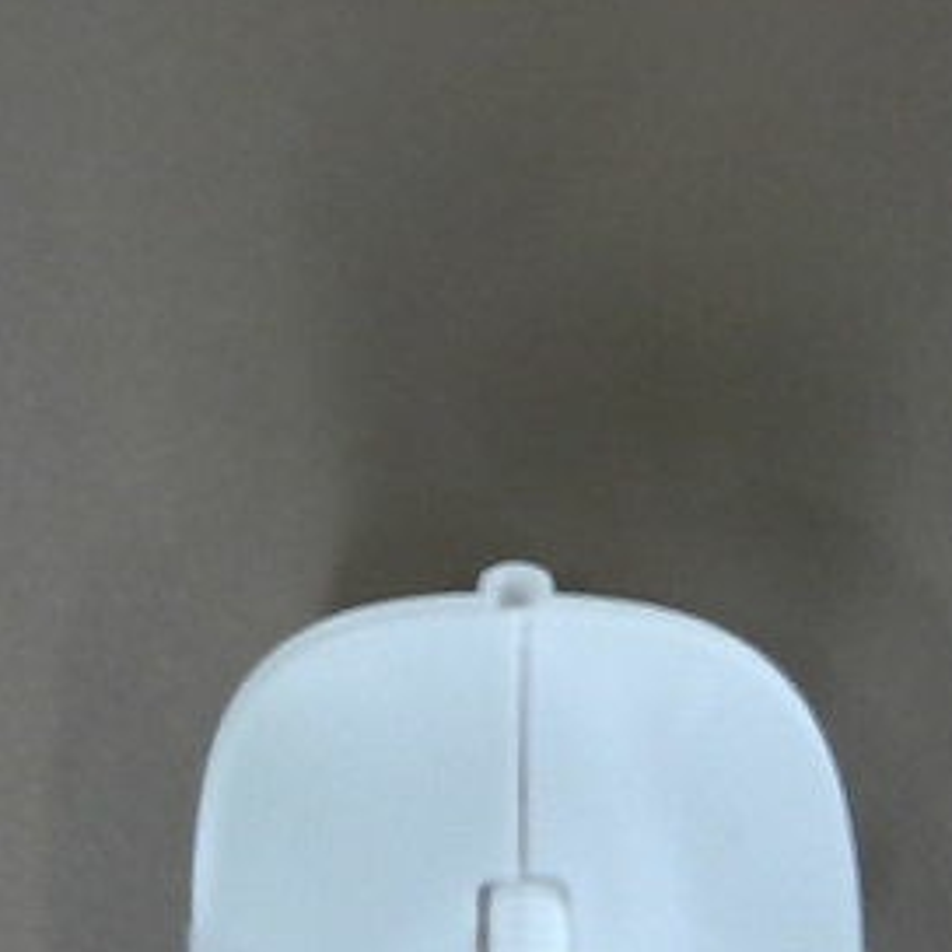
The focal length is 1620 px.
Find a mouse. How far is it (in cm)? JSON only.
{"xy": [526, 876], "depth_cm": 13.4}
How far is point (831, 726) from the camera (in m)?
0.16
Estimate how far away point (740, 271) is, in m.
0.14
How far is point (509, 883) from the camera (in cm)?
13.5
